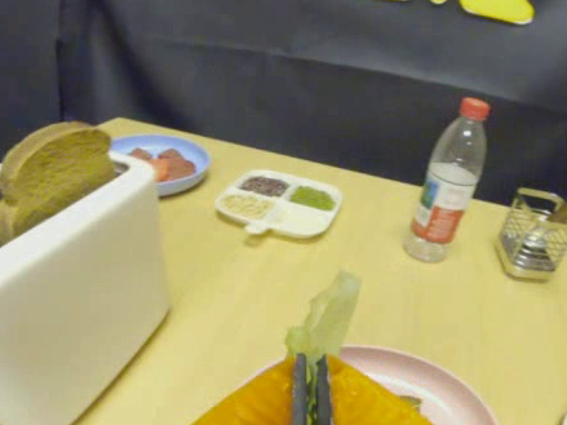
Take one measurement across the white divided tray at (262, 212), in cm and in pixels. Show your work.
True span ≈ 15.9 cm
Edge pixels: (220, 194), (333, 216)
Apparent span = √((333 − 220)² + (216 − 194)²) = 115 px
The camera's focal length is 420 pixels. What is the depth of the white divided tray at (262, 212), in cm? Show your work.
Distance from the camera = focal length × true span / apparent span = 420 × 15.9 / 115 = 58.1 cm
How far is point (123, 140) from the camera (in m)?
0.655
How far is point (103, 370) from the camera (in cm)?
24.0
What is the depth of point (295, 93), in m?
0.846
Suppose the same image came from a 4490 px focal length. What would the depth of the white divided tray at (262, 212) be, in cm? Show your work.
Distance from the camera = focal length × true span / apparent span = 4490 × 15.9 / 115 = 620.8 cm
